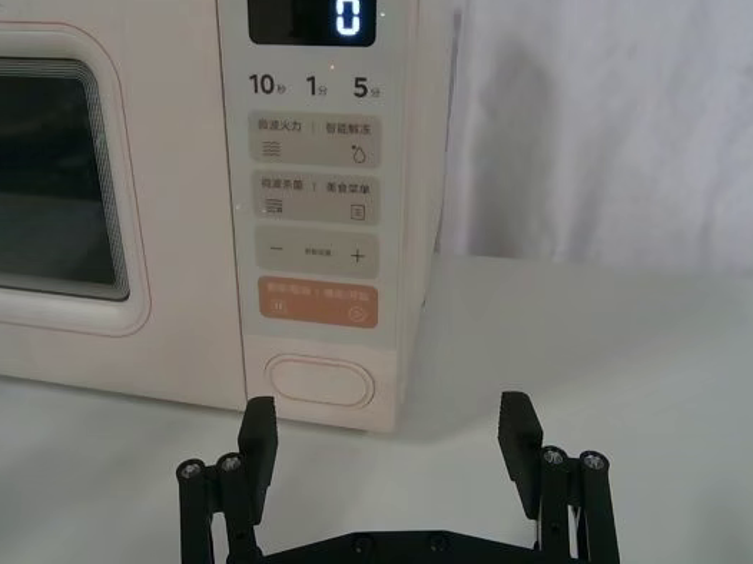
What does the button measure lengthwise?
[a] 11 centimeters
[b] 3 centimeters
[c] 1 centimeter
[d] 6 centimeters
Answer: [d]
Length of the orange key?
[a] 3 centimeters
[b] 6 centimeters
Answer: [b]
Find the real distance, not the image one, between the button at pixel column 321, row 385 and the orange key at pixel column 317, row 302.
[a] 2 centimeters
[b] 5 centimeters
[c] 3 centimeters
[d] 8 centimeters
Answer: [b]
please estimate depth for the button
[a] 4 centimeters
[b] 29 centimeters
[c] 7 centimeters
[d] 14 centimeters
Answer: [b]
